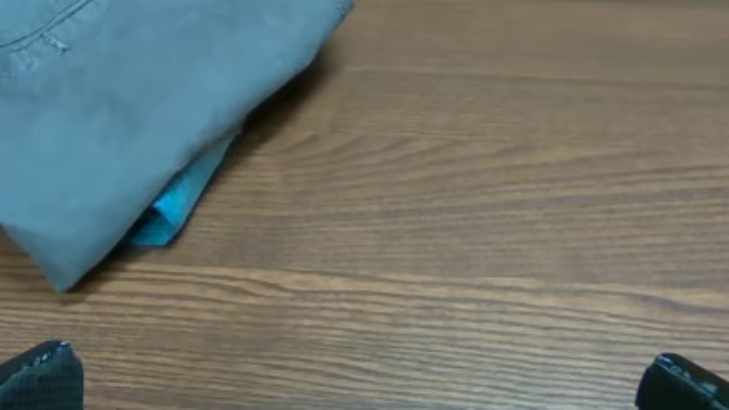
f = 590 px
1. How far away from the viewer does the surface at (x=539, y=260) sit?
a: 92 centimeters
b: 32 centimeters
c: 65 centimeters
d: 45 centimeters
b
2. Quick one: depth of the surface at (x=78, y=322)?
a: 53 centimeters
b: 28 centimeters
b
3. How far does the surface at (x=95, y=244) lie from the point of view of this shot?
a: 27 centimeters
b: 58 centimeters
a
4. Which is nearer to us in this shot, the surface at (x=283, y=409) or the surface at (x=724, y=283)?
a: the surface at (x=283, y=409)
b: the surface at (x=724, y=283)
a
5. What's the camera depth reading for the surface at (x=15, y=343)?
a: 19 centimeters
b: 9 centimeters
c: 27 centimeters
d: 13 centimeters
c
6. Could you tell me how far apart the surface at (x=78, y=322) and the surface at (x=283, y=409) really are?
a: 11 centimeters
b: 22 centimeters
a
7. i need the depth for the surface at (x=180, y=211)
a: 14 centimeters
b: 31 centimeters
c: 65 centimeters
b
